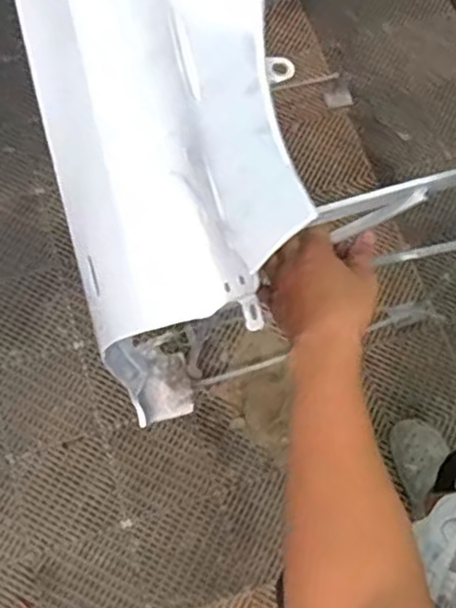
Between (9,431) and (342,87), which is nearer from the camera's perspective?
(9,431)

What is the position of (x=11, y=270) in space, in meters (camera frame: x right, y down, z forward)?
(-0.502, -0.079, 1.534)

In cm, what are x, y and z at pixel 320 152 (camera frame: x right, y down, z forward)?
(23.4, -38.4, 166.2)

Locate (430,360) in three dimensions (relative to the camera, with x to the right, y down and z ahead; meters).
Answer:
(0.453, 0.126, 1.487)

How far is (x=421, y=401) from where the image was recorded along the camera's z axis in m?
1.451

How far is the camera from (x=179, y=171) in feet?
1.830

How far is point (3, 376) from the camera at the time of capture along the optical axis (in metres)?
1.454

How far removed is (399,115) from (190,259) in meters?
1.273

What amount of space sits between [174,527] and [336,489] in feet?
3.416

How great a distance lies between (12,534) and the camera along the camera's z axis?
135.9 centimetres

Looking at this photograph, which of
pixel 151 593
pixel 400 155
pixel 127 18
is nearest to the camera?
pixel 127 18

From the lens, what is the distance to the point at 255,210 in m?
0.484

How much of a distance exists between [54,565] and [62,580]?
3.3 centimetres

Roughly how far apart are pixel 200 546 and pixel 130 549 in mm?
143

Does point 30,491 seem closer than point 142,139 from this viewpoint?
No

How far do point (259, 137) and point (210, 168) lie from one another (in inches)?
1.88

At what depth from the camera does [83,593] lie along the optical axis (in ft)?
4.376

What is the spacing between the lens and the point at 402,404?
4.722 feet

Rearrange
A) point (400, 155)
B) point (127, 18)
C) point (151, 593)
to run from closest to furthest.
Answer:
point (127, 18) → point (151, 593) → point (400, 155)

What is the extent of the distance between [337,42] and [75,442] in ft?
3.905

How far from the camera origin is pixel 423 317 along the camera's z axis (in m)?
1.503

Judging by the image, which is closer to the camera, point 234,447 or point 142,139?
point 142,139

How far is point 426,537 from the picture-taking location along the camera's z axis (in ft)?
1.891
